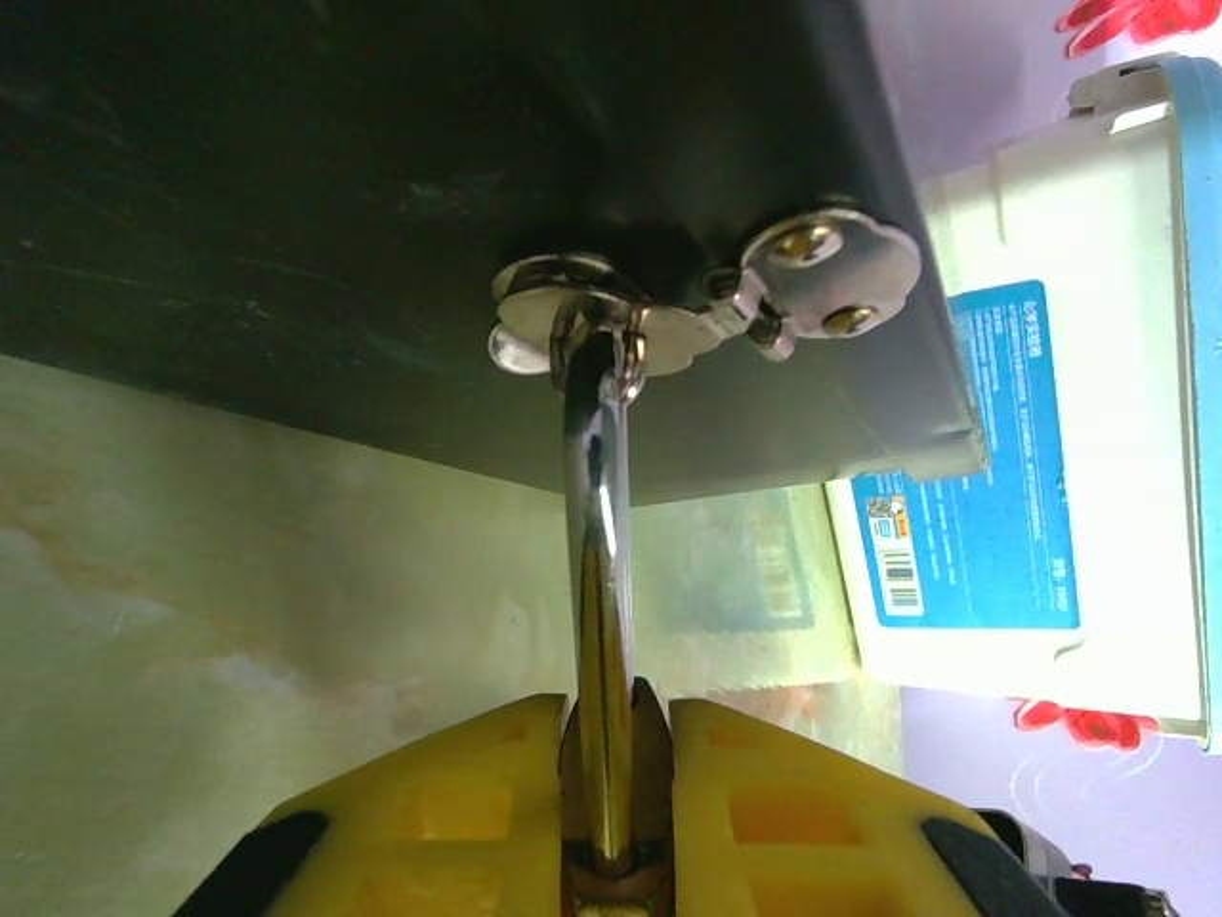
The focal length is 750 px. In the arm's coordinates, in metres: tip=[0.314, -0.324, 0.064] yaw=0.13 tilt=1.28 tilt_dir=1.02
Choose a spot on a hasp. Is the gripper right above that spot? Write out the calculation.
Hasp: pixel (631, 316)
Going straight down, the gripper lands at: (343, 691)
Gap right in the image ≈ -0.034 m (as if seen from straight overhead; perspective puts the point's pixel right of the landing spot)
Gap up in the image ≈ 0.033 m
Image right, in the arm's axes = (cos(yaw), sin(yaw)) = (cos(0.13), sin(0.13)) = (0.992, 0.130)
Image up, in the arm's axes = (-sin(yaw), cos(yaw)) = (-0.130, 0.992)
Move = gap right × image right + gap up × image up = -0.034 × (0.992, 0.130) + 0.033 × (-0.130, 0.992) = (-0.038, 0.028) m
Goal = tip + move = (0.314, -0.324) + (-0.038, 0.028) = (0.276, -0.296) m
Distance to move = √((-0.038)² + 0.028²) = 0.047 m
Lined up (within 0.02 m)? 0.047 ≥ 0.02, so no
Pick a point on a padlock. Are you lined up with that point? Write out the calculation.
Padlock: pixel (608, 631)
Going straight down, the gripper lands at: (343, 691)
Gap right in the image ≈ -0.027 m (as if seen from straight overhead; perspective puts the point's pixel right of the landing spot)
Gap up in the image ≈ 0.005 m
Image right, in the arm's axes = (cos(yaw), sin(yaw)) = (cos(0.13), sin(0.13)) = (0.992, 0.130)
Image up, in the arm's axes = (-sin(yaw), cos(yaw)) = (-0.130, 0.992)
Move = gap right × image right + gap up × image up = -0.027 × (0.992, 0.130) + 0.005 × (-0.130, 0.992) = (-0.027, 0.001) m
Goal = tip + move = (0.314, -0.324) + (-0.027, 0.001) = (0.287, -0.323) m
Distance to move = √((-0.027)² + 0.001²) = 0.027 m
Lined up (within 0.02 m)? 0.027 ≥ 0.02, so no
